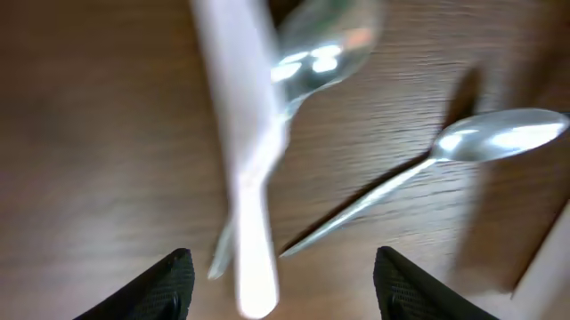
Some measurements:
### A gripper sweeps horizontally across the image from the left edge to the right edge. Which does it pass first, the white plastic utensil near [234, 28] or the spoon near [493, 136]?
The white plastic utensil

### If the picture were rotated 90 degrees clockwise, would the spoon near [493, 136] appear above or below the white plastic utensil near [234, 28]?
Below

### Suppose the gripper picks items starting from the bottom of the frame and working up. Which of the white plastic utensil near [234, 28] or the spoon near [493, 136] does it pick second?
The white plastic utensil

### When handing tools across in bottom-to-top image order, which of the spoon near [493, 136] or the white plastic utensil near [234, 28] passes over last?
The white plastic utensil

